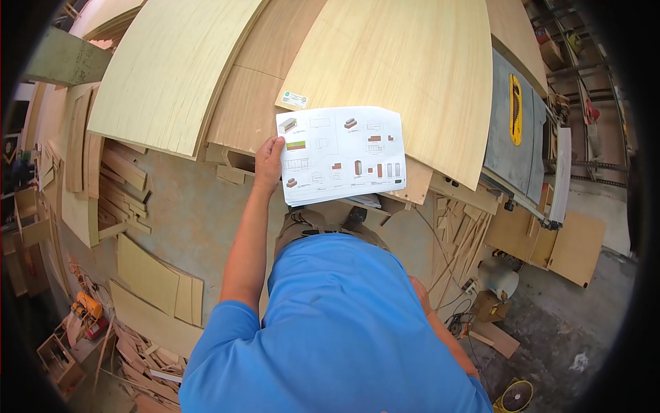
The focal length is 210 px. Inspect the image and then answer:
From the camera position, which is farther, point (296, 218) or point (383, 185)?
point (296, 218)

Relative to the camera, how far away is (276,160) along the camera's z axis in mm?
443

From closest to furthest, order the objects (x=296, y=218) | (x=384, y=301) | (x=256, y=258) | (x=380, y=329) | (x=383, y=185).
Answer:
(x=380, y=329)
(x=384, y=301)
(x=256, y=258)
(x=383, y=185)
(x=296, y=218)

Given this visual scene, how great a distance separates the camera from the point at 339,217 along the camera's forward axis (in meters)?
1.39

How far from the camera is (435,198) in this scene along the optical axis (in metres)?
1.41

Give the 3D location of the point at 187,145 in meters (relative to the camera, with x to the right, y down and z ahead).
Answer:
(-0.319, -0.141, 0.419)

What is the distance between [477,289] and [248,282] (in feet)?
7.30

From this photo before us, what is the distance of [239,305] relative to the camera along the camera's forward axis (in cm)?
30.4

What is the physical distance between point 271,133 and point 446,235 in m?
1.58

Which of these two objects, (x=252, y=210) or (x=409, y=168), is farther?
(x=409, y=168)

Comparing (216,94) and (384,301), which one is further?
(216,94)

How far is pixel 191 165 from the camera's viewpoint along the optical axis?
1.26m

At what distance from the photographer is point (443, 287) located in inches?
61.44

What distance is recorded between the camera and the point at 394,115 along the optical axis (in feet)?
1.51

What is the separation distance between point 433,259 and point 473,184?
121.1 centimetres

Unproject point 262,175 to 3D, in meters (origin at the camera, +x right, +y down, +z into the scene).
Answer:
(-0.123, -0.059, 0.436)

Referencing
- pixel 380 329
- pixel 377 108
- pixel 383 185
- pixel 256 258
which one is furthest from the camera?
pixel 383 185

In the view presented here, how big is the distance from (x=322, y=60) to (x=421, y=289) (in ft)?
2.03

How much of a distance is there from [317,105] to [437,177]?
2.129ft

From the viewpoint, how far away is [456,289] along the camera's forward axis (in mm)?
1597

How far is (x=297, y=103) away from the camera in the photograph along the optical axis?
458 mm

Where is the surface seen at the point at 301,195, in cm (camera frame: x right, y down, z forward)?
(-4.4, -1.9, 49.7)

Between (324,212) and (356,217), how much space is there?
23.6 cm
